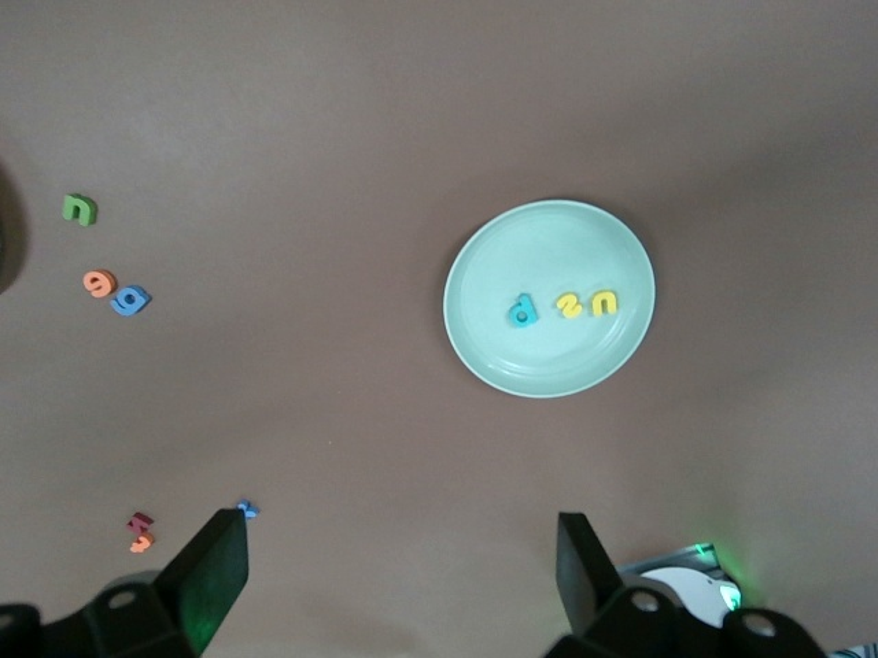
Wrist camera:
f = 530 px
Is the plate more than 40 cm wide, edge to edge? True or false? false
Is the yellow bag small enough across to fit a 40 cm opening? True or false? This photo doesn't show any yellow bag.
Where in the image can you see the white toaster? This photo doesn't show any white toaster.
